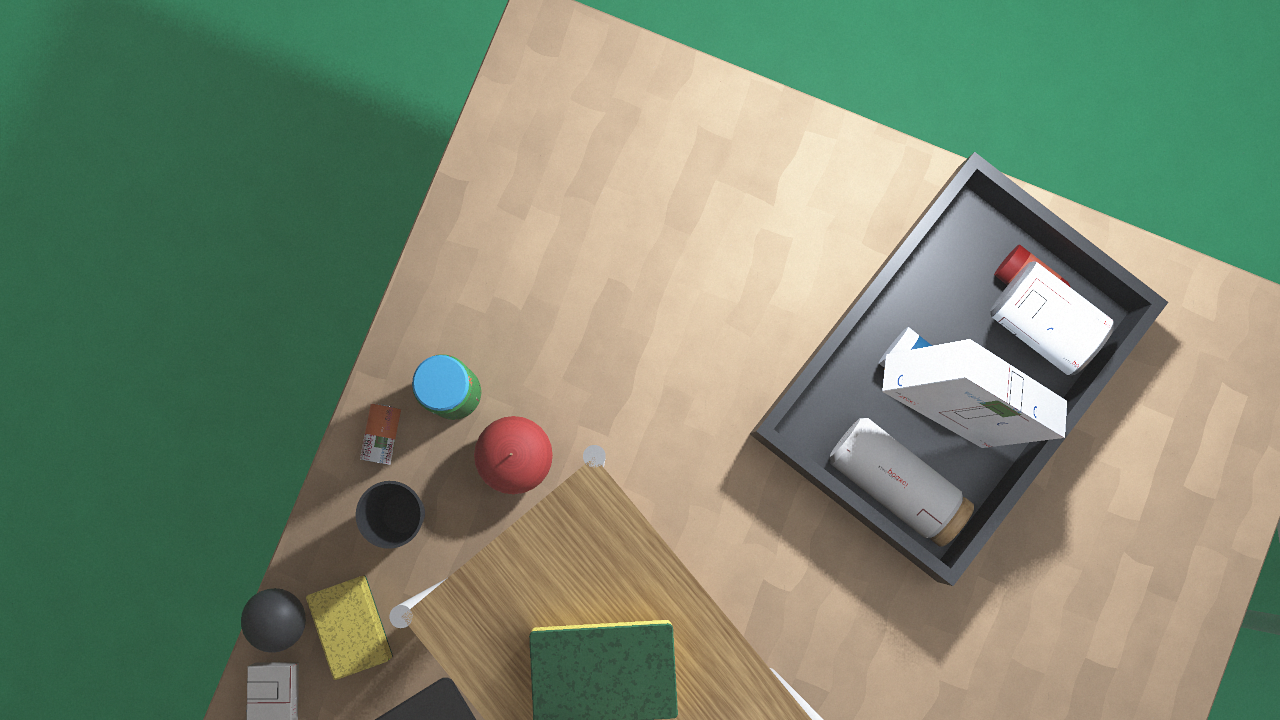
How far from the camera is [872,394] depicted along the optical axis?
167.8 centimetres

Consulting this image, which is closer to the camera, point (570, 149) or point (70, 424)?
point (570, 149)

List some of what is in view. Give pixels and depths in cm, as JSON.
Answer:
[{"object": "sponge", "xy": [349, 627], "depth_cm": 160.5}, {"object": "battery", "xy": [380, 434], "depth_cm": 163.0}]

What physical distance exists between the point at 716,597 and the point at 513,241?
1.470 feet

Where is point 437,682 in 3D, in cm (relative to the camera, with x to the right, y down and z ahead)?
(-21.6, 34.5, 163.3)

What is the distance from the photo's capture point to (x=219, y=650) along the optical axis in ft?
8.184

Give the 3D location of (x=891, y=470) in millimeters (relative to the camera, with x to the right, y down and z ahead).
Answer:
(264, 116, 1607)

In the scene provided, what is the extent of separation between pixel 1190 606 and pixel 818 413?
1.500ft

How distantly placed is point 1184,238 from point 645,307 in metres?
1.305

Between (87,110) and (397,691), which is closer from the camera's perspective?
(397,691)

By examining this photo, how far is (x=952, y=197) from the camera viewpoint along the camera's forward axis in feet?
5.335

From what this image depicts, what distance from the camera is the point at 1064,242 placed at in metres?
1.642

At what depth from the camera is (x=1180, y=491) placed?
1.681 meters

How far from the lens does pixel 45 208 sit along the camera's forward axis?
2.550 metres

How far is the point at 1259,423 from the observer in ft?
5.544

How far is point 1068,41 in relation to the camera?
8.602ft

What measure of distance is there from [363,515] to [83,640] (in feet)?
3.775
